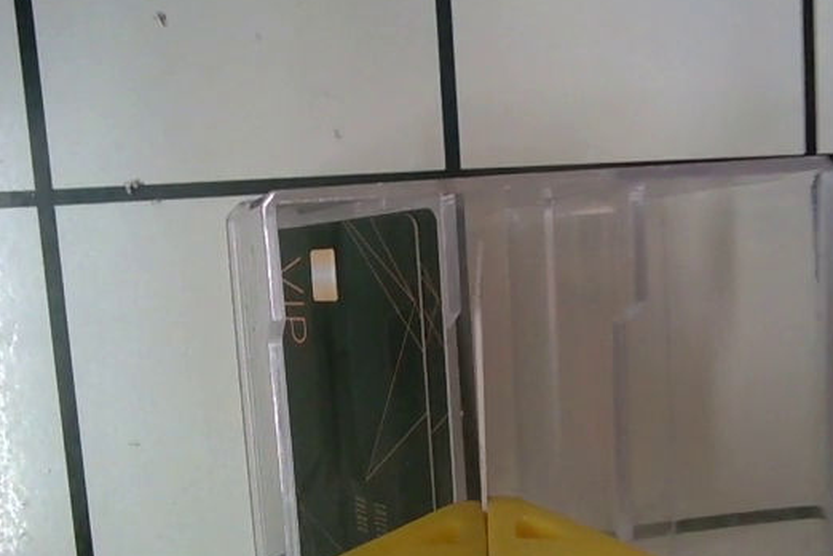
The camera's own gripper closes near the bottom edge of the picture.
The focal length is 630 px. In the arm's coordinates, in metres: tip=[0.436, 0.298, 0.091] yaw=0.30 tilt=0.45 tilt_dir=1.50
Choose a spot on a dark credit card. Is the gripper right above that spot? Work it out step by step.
Dark credit card: pixel (364, 328)
Spot straight below the gripper: (461, 480)
Gap right in the image ≈ -0.017 m
Gap up in the image ≈ 0.028 m
Image right, in the arm's axes = (cos(yaw), sin(yaw)) = (cos(0.30), sin(0.30)) = (0.955, 0.296)
Image up, in the arm's axes = (-sin(yaw), cos(yaw)) = (-0.296, 0.955)
Move = gap right * image right + gap up * image up = -0.017 * (0.955, 0.296) + 0.028 * (-0.296, 0.955) = (-0.025, 0.022) m
New position = tip + move = (0.436, 0.298) + (-0.025, 0.022) = (0.411, 0.320) m
Distance to move = sqrt((-0.025)^2 + 0.022^2) = 0.033 m
Lined up (within 0.02 m)? 0.033 >= 0.02, so no
